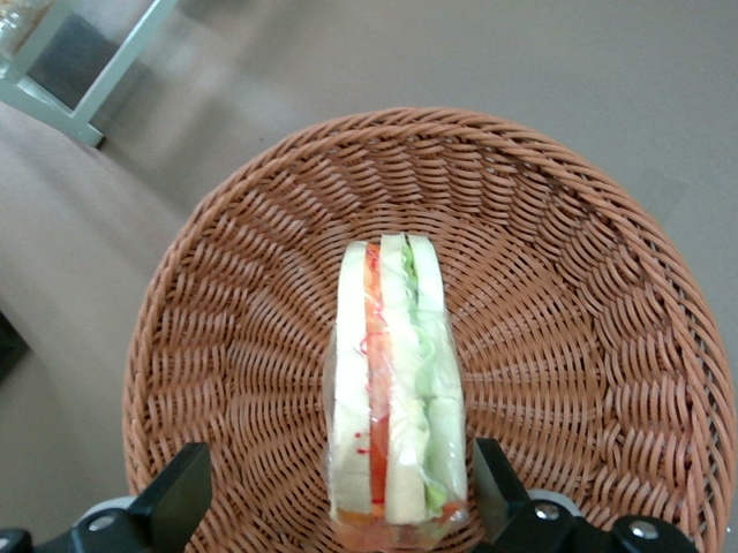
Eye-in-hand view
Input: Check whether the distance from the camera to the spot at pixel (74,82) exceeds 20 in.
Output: no
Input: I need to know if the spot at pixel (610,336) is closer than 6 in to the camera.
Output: no
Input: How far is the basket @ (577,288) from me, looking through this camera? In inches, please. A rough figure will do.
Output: 10 in
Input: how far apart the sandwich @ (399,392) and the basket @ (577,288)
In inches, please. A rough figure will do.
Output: 5 in
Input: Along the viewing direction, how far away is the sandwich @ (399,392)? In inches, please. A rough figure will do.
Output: 7 in
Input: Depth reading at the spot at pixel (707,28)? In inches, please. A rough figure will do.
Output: 10 in
